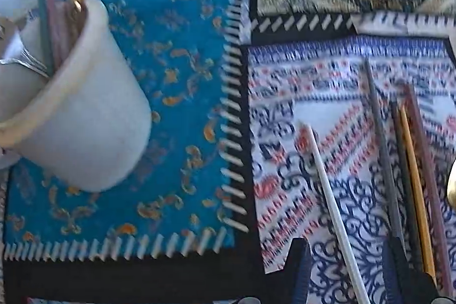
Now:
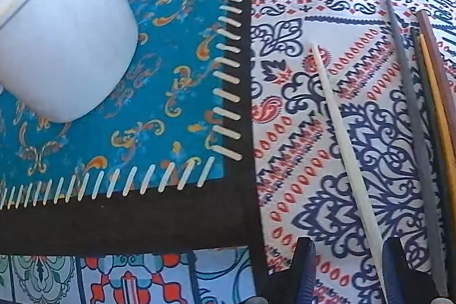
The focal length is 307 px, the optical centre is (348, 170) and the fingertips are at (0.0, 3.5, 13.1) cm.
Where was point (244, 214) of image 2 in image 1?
[252, 275]
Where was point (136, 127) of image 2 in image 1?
[159, 201]
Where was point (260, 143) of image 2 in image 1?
[262, 216]
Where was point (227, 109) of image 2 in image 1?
[233, 187]
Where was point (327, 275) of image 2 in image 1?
out of view
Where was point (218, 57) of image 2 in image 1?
[223, 139]
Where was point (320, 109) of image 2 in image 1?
[310, 185]
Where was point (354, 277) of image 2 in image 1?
out of view
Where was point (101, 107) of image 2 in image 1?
[126, 181]
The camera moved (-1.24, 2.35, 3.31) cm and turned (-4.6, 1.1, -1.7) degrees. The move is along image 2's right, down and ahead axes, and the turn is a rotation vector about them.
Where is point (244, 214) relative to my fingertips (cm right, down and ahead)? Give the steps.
Same point in image 1: (252, 275)
Lens distortion: too large to triangulate
Depth by eye ≈ 12.6 cm
Right of the camera ≈ -4.5 cm
Down from the camera ≈ 1.9 cm
Offset = (right, down, depth) − fingertips = (-4.5, 1.9, 12.6) − (0.0, 3.5, 13.1) = (-4.5, -1.6, -0.5) cm
Between the fingers? maybe
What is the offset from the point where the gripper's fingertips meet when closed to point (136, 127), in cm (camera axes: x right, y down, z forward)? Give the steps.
Same point in image 1: (159, 201)
Lens distortion: too large to triangulate
Depth by eye ≈ 12.5 cm
Right of the camera ≈ -10.5 cm
Down from the camera ≈ -2.1 cm
Offset = (right, down, depth) − fingertips = (-10.5, -2.1, 12.5) − (0.0, 3.5, 13.1) = (-10.5, -5.6, -0.6) cm
Between the fingers? no
